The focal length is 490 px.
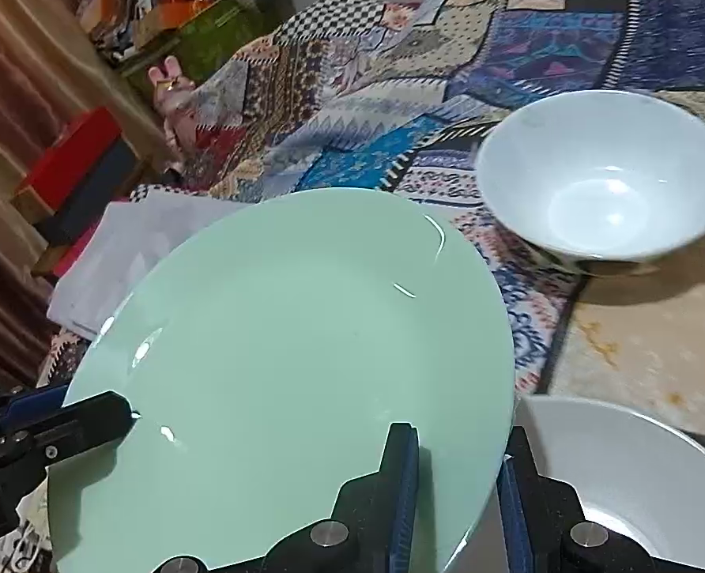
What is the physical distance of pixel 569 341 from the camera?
8.47 inches

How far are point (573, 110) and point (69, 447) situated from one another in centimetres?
32.1

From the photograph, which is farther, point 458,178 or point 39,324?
point 39,324

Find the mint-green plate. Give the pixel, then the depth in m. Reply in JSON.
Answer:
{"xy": [291, 369], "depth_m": 0.166}

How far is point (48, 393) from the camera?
183mm

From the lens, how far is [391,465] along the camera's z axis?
9.6 centimetres

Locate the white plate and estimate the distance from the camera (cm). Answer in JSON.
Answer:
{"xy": [646, 511], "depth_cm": 14.5}

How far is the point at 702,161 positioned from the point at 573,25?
1.516 ft

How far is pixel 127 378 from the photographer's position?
0.187 metres

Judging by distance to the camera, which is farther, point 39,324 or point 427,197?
point 39,324

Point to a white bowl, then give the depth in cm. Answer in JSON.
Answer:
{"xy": [607, 179], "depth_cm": 27.3}

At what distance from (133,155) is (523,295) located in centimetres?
107.8

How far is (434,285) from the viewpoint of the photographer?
155 mm

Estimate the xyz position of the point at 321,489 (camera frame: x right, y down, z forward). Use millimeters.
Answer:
(-11, 58, 132)

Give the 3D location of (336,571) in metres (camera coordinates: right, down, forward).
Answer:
(-0.004, 0.045, 0.069)

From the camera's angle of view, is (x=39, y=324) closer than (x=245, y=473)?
No

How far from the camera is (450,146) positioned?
0.377 meters

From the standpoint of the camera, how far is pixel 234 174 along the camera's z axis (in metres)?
0.781

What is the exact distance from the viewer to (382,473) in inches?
3.73

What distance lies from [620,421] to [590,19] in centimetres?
61.3
